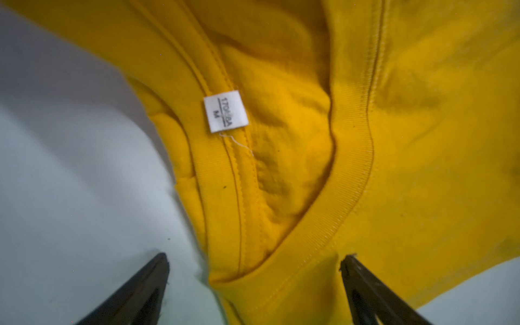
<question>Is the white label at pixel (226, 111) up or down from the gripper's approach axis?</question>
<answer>Shift up.</answer>
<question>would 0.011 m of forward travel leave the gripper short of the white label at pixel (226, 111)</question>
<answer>yes</answer>
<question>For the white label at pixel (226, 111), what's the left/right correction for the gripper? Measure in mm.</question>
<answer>About 14 mm to the left.</answer>
